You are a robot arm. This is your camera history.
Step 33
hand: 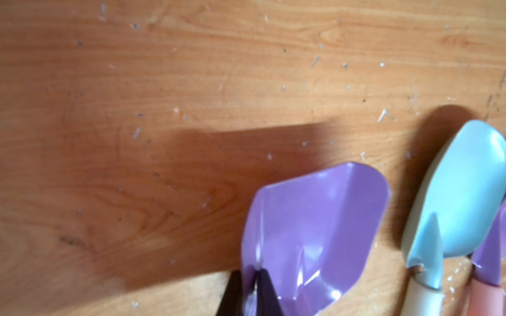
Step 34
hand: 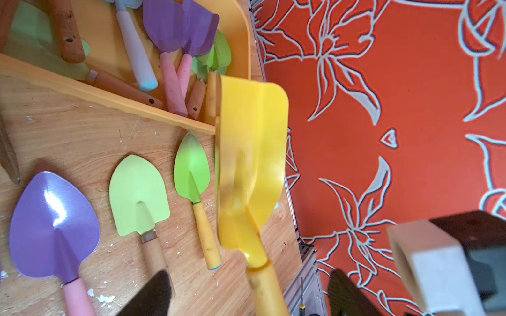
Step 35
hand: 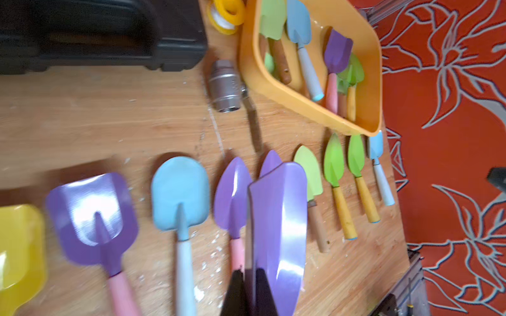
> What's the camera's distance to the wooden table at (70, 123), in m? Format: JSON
{"estimate_m": 0.226}
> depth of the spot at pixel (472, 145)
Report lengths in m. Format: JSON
{"estimate_m": 0.575}
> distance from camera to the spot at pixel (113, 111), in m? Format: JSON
{"estimate_m": 0.250}
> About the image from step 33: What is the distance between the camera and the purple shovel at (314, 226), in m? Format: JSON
{"estimate_m": 0.108}
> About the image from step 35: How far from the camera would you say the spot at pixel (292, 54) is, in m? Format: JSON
{"estimate_m": 0.437}
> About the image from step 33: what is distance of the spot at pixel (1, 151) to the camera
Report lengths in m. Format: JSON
{"estimate_m": 0.065}
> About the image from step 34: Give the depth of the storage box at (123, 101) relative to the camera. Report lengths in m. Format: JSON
{"estimate_m": 0.229}
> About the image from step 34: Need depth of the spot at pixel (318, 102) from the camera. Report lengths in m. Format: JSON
{"estimate_m": 0.590}
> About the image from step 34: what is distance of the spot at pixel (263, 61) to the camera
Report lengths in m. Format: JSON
{"estimate_m": 0.658}
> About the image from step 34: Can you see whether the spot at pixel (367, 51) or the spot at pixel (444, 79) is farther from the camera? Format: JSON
{"estimate": "spot at pixel (367, 51)"}
